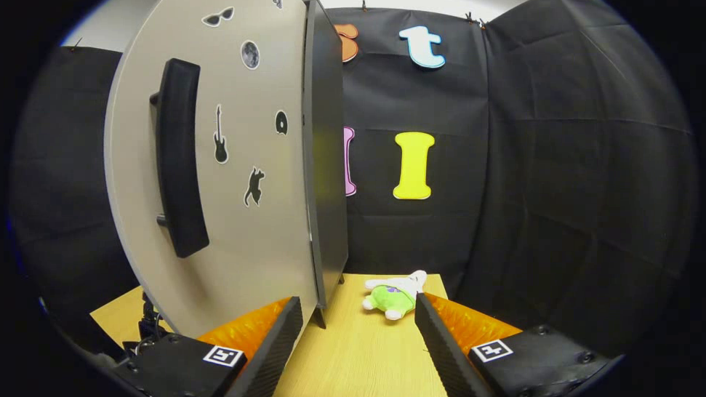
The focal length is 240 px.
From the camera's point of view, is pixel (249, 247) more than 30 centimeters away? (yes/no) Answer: No
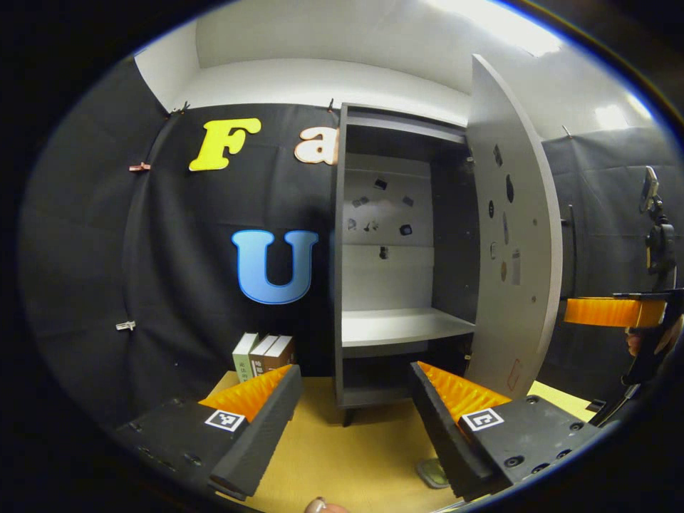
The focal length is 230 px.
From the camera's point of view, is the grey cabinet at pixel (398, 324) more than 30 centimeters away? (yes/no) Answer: Yes
